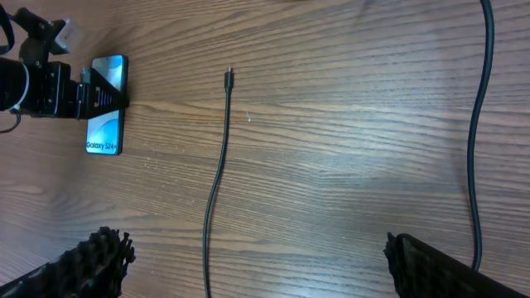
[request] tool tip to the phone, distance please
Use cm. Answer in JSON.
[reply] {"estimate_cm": 43}
